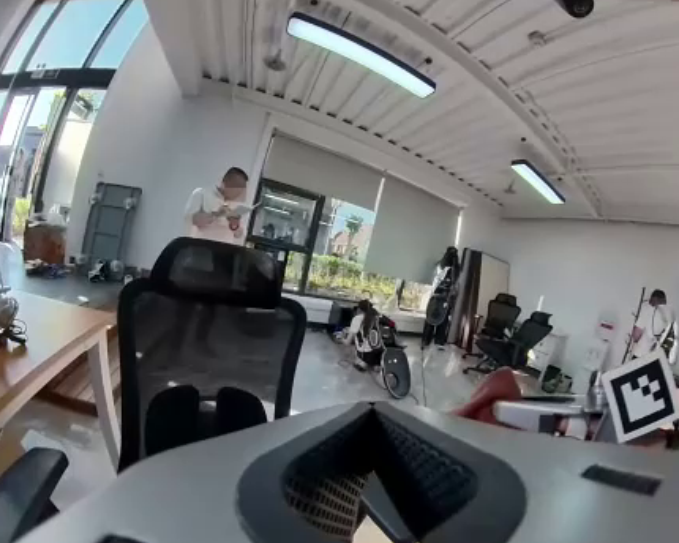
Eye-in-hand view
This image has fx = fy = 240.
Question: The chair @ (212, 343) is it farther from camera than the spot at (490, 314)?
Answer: nope

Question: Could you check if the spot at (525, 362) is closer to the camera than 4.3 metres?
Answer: yep

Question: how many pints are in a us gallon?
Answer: 8 pints

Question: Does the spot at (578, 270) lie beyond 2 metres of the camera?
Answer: yep

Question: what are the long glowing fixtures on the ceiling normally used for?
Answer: lighting up the room

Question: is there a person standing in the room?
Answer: yes, there is

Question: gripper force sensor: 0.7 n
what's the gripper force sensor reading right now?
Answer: the gripper force sensor reads 0.7 n.

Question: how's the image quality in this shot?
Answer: it's a bit soft and grainy, with strong wide-angle distortion.

